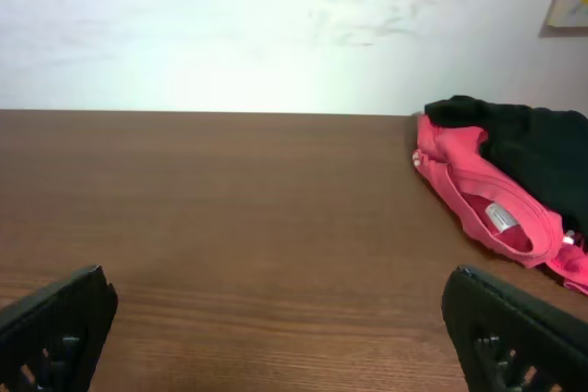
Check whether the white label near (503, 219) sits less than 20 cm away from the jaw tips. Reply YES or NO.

NO

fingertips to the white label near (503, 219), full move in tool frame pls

20.7 cm right; 8.3 cm down; 21.4 cm forward

